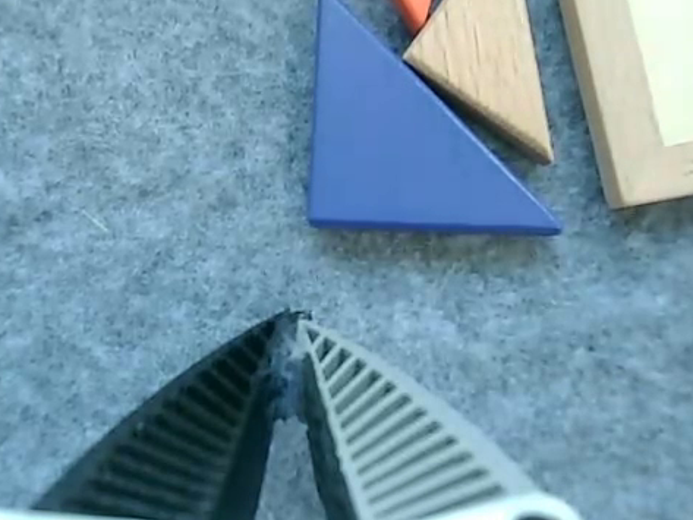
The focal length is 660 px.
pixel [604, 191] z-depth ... 12 cm
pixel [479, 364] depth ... 13 cm
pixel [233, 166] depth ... 13 cm
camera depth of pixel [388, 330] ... 13 cm
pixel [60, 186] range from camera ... 13 cm
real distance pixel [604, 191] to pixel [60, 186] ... 11 cm
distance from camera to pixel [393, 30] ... 13 cm
